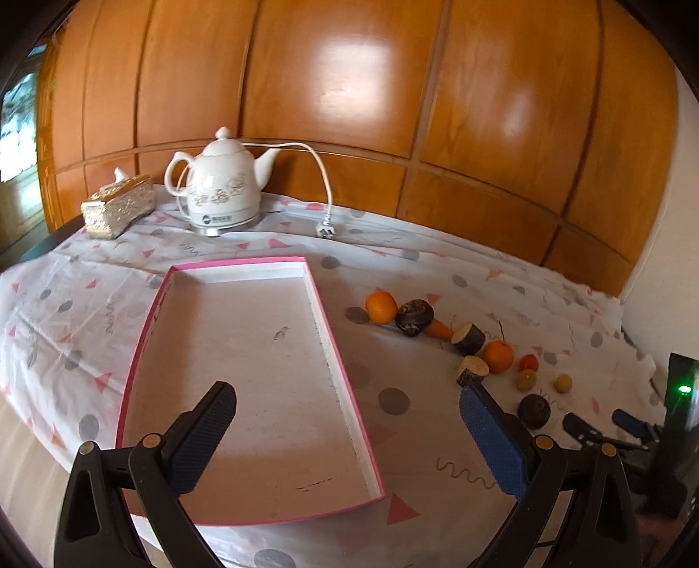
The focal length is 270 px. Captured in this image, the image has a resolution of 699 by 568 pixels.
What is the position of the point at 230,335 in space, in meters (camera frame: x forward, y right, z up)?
(0.258, -0.120, -0.032)

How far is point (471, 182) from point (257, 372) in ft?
1.699

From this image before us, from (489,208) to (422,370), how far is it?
0.420 metres

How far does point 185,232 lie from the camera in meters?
0.431

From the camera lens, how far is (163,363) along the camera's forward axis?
8.37 inches

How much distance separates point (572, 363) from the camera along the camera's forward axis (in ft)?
1.026

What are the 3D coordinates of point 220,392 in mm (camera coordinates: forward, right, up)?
(91, -49, -34)

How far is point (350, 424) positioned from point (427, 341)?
0.153 metres

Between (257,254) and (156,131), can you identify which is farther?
(156,131)

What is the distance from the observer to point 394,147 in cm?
45.6

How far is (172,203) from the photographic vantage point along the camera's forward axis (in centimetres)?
53.2

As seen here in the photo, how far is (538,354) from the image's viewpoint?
1.053 feet

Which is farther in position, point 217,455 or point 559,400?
point 559,400

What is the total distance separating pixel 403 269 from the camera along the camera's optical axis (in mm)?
419

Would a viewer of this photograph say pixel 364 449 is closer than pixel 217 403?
No

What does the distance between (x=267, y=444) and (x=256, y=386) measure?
0.056 m

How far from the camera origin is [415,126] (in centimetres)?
42.2

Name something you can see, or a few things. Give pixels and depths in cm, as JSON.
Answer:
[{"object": "pink tray", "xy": [245, 372], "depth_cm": 22.8}]
